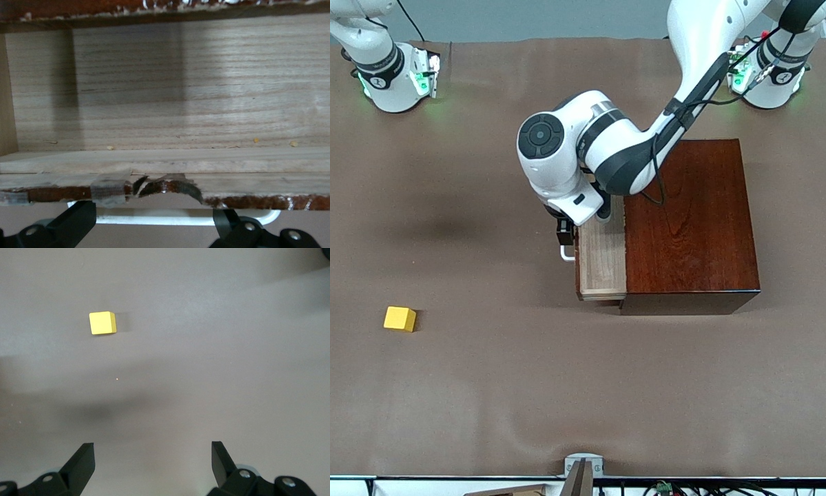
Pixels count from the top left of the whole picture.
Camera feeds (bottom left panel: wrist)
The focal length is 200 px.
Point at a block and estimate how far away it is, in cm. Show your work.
Position in the image: (102, 323)
Endpoints: (90, 324), (115, 322)
Apparent size = sqrt((115 - 90)^2 + (324 - 322)^2) = 25 px
Actual size: about 6.0 cm
Depth = focal length * actual size / apparent size = 200 * 6.0 / 25 = 48.0 cm
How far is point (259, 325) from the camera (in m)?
0.522
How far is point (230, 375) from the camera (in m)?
0.550
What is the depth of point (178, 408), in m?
0.570
